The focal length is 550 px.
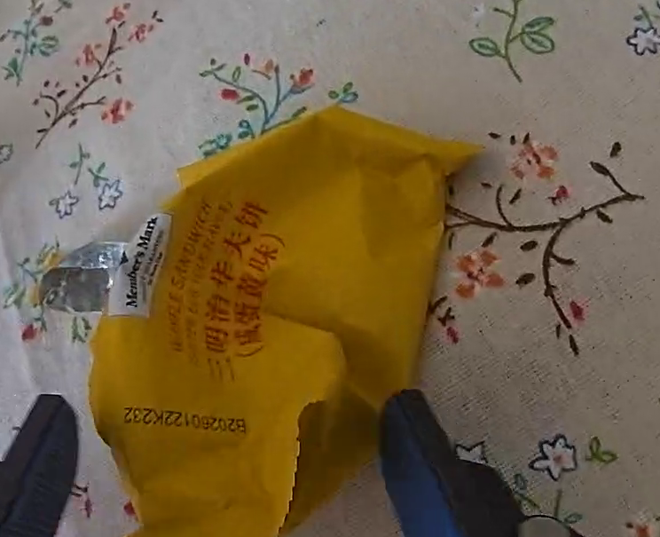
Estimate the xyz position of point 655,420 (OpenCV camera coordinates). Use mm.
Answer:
(70, 33, 114)

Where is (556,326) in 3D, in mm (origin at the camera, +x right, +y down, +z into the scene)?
(50, 13, 128)

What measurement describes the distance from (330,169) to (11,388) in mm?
133

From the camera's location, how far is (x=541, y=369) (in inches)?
4.99

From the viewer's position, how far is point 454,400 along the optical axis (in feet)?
0.434

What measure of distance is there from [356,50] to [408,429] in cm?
11.0

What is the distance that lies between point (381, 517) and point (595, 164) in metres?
0.094

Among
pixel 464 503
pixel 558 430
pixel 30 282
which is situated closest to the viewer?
pixel 464 503

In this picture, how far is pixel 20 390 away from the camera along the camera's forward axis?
0.595 ft

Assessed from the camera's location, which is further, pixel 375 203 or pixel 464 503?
pixel 375 203

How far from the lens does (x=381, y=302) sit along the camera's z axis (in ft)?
0.438

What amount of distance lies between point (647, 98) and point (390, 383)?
0.092m

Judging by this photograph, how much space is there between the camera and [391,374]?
13.3cm

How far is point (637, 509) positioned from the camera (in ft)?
0.361

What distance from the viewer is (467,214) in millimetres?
143

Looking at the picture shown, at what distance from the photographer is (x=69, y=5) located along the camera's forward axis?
0.231 meters

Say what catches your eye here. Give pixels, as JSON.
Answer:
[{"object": "yellow wrapper", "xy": [272, 311]}]

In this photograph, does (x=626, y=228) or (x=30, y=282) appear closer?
(x=626, y=228)
